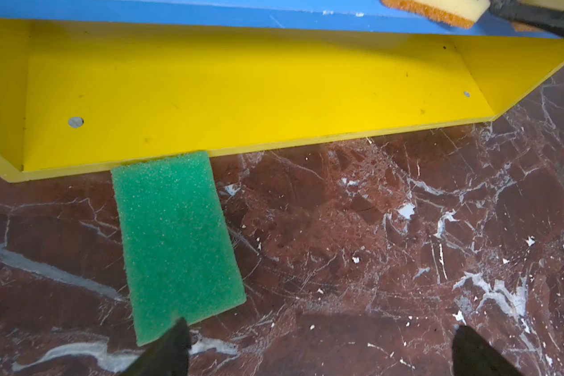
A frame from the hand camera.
Prompt: If the goal is to get the green sponge seen at (183, 273) farther from the photo's vertical midline, should I tap its right or left side?
Response: right

Prompt: Someone sees this photo directly on a screen. Which half, right or left, should they look at to find the green sponge seen at (183, 273)?
Response: left

